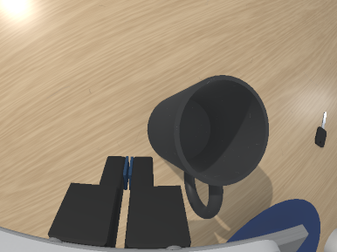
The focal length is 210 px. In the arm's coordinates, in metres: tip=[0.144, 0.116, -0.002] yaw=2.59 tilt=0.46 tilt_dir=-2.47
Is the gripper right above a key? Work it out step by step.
Key: pixel (321, 133)
Where the gripper would land: (122, 148)
Offset right in the image ≈ 0.282 m
Offset up in the image ≈ 0.000 m
Image right, in the arm's axes = (cos(yaw), sin(yaw)) = (cos(2.59), sin(2.59)) = (-0.852, 0.524)
Image up, in the arm's axes = (-sin(yaw), cos(yaw)) = (-0.524, -0.852)
Move = offset right * image right + offset up * image up = 0.282 * (-0.852, 0.524) + 0.000 * (-0.524, -0.852) = (-0.240, 0.148) m
Target = tip + move = (0.144, 0.116) + (-0.240, 0.148) = (-0.096, 0.264) m
Distance to move = sqrt((-0.240)^2 + 0.148^2) = 0.282 m
Lined up (within 0.02 m)? 0.282 >= 0.02, so no
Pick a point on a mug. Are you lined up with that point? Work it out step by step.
Mug: pixel (211, 136)
Where the gripper would land: (122, 148)
Offset right in the image ≈ 0.086 m
Offset up in the image ≈ 0.009 m
Image right, in the arm's axes = (cos(yaw), sin(yaw)) = (cos(2.59), sin(2.59)) = (-0.852, 0.524)
Image up, in the arm's axes = (-sin(yaw), cos(yaw)) = (-0.524, -0.852)
Move = offset right * image right + offset up * image up = 0.086 * (-0.852, 0.524) + 0.009 * (-0.524, -0.852) = (-0.078, 0.037) m
Target = tip + move = (0.144, 0.116) + (-0.078, 0.037) = (0.066, 0.153) m
Distance to move = sqrt((-0.078)^2 + 0.037^2) = 0.086 m
Lined up (within 0.02 m)? 0.086 >= 0.02, so no
